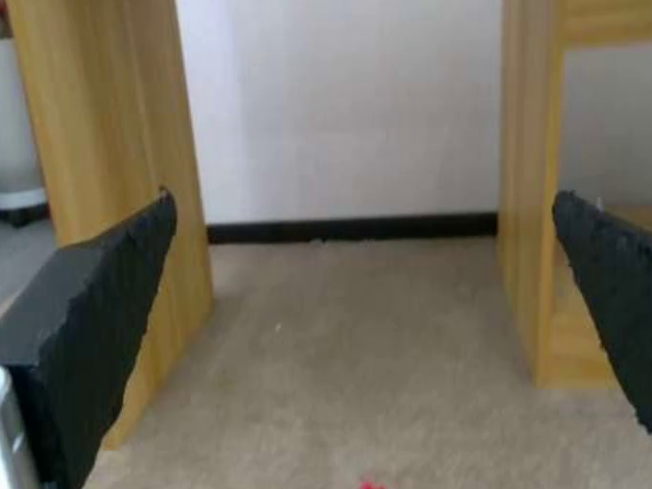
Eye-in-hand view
(1) How far does the spot at (379, 30) lie from the point of view of this shot?
Solution: 105.7 cm.
(2) the depth at the spot at (593, 357)?
Solution: 68.0 cm.
(3) Depth of the spot at (187, 305) from the viewer?
Solution: 91.4 cm.
(4) what depth is the spot at (475, 246) at
Solution: 109.2 cm.
(5) The spot at (311, 46) — depth?
Solution: 109.2 cm.
